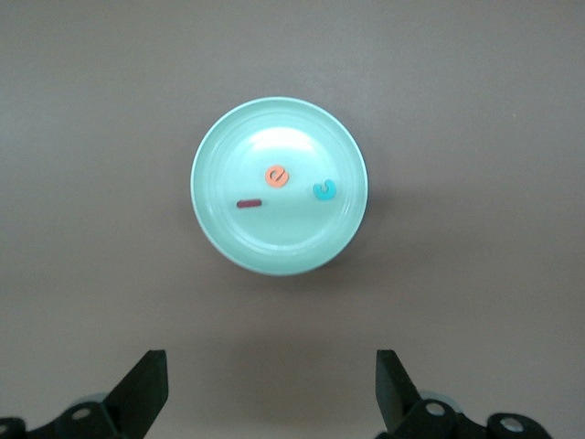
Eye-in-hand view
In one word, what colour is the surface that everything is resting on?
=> Grey
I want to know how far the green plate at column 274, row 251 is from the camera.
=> 42.4 cm.
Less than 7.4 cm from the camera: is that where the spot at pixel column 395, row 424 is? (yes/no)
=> No.
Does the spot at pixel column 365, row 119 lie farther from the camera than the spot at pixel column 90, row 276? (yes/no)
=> No.
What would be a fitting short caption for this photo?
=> A round plate holding three small colourful pieces sits on a plain surface in front of a robot gripper.
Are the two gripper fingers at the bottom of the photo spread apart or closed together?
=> The gripper fingers are spread apart.
